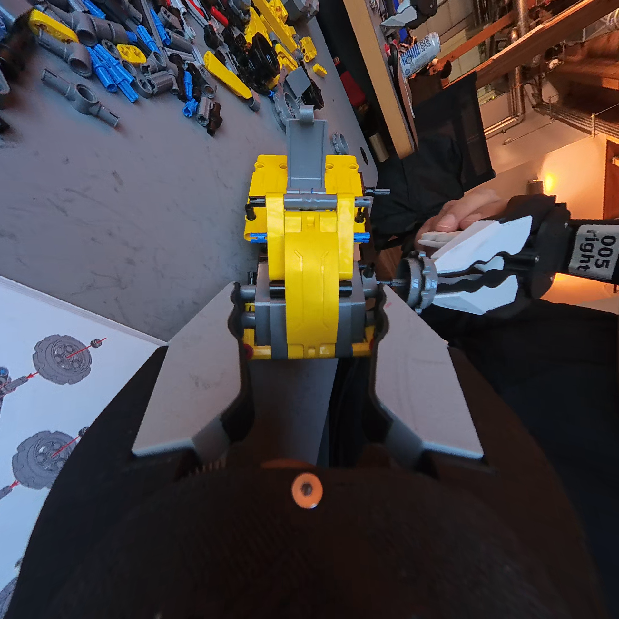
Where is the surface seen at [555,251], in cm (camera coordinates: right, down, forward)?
(19.9, -4.6, 20.9)

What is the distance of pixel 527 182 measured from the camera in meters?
4.688

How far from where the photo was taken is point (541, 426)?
0.264 metres

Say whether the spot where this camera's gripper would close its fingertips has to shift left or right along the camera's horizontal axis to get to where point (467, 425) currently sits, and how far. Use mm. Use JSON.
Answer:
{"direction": "right", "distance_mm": 40}

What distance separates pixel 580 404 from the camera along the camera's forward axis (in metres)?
0.260

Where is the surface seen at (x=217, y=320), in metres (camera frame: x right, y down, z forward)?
(-0.036, 0.004, 0.102)

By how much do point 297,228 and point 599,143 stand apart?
637.3 centimetres

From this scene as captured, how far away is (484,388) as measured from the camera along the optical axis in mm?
75

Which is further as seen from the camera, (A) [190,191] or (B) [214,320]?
(A) [190,191]

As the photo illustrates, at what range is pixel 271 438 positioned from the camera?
15.1cm

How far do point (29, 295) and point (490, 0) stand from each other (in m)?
8.131

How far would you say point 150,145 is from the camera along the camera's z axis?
131 mm

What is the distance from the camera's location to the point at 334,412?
33.3 cm

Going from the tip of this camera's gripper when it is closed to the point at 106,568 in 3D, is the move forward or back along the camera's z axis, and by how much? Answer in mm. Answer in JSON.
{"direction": "back", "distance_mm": 111}

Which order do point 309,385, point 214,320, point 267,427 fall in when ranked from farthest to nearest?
1. point 309,385
2. point 267,427
3. point 214,320

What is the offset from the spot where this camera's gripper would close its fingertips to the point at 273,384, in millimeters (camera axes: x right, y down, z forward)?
(-22, 62, 11)

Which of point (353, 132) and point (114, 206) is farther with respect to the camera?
point (353, 132)

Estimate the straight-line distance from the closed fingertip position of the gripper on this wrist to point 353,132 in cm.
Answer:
47.0

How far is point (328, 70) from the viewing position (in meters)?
0.449

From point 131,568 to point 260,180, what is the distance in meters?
0.181

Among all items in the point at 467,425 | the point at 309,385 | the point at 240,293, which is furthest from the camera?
the point at 309,385

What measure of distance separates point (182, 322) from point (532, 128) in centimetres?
737.7

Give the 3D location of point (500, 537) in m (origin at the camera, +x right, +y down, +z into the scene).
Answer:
(0.033, 0.040, 0.045)

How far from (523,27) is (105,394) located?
7665 millimetres

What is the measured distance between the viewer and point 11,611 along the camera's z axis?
4.0 centimetres

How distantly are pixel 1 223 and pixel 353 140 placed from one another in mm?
516

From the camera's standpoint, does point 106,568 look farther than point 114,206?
No
